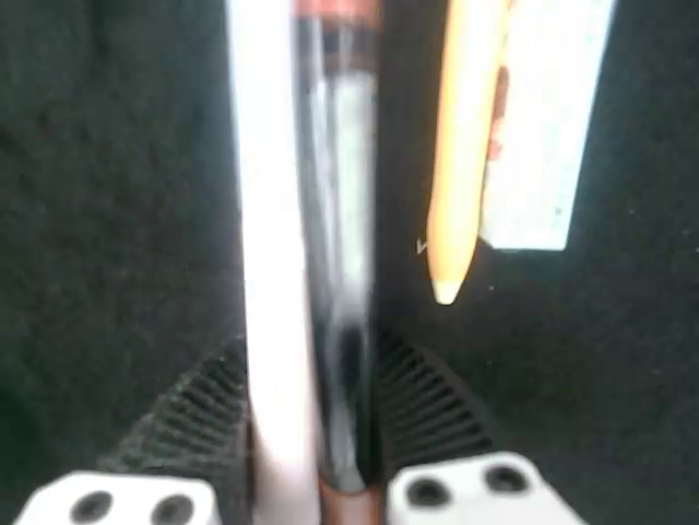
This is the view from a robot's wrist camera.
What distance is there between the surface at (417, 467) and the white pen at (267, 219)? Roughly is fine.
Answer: roughly 2in
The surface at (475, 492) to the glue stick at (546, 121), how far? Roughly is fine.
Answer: 3in or so.
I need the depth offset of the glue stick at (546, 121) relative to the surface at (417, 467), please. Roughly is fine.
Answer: The glue stick at (546, 121) sits 1in further back.
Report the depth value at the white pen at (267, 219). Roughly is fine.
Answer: I'd estimate 4in.
